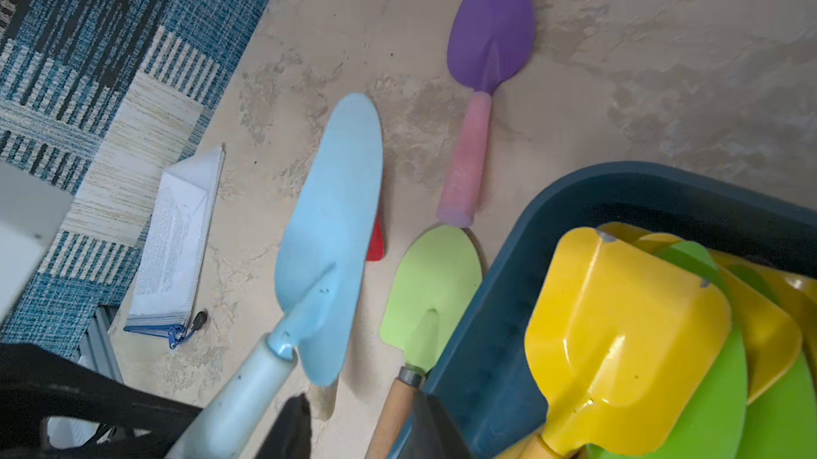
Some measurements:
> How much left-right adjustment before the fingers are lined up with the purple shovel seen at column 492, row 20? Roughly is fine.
Close to 11 cm right.
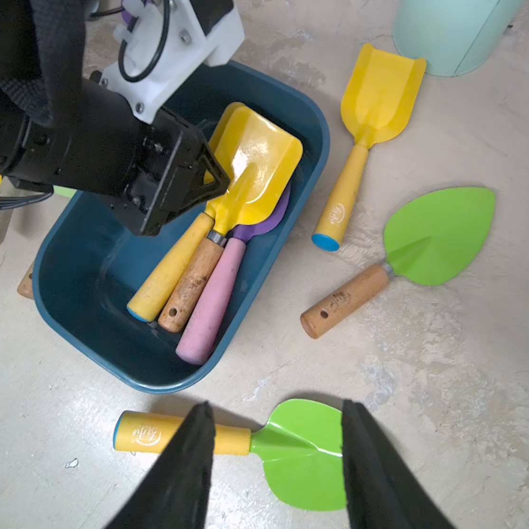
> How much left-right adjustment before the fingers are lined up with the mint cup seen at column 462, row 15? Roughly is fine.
Close to 17 cm right.
